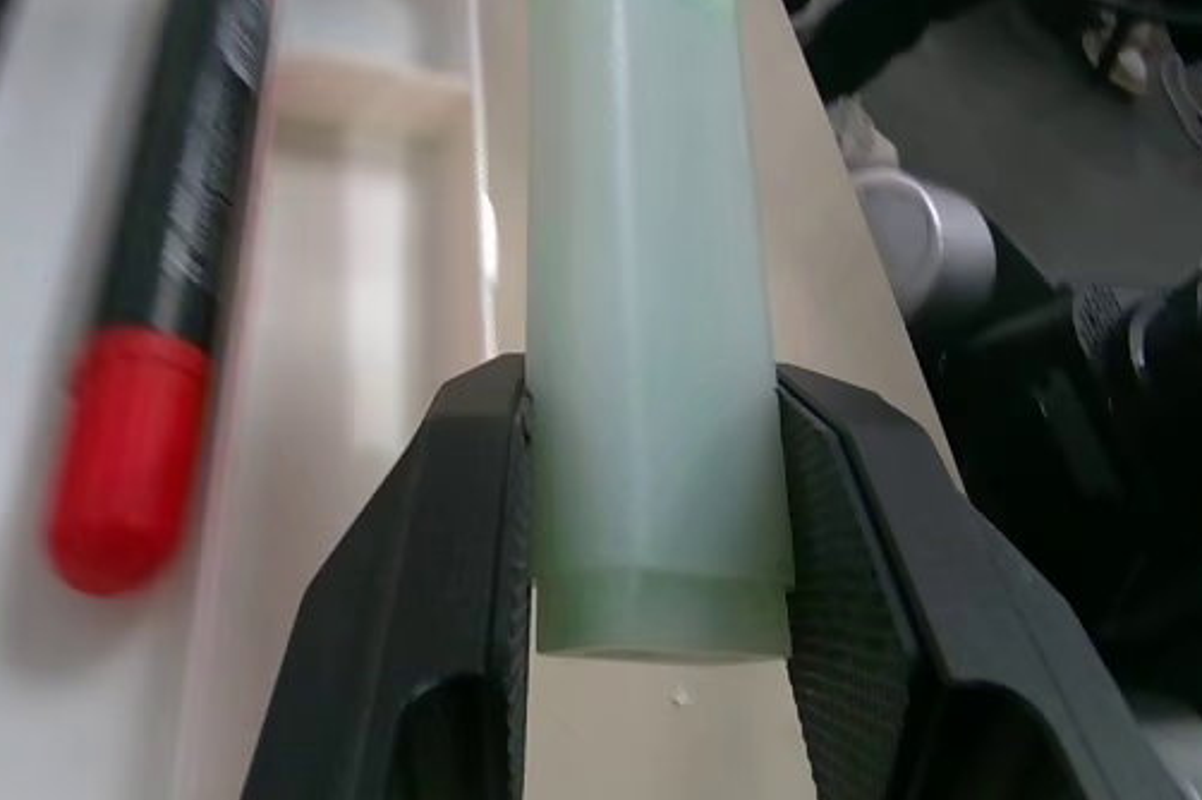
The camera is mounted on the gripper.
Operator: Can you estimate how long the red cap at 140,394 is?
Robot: approximately 3.5cm
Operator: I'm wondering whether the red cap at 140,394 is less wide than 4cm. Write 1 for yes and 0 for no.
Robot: 1
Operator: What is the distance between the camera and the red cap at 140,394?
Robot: approximately 12.5cm
